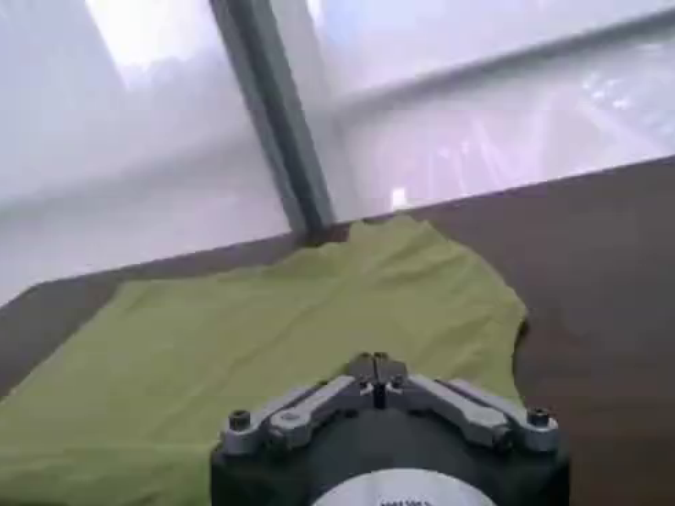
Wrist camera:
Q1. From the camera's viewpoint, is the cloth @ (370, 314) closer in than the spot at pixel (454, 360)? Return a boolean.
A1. False

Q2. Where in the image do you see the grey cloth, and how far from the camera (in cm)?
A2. Grey cloth not found

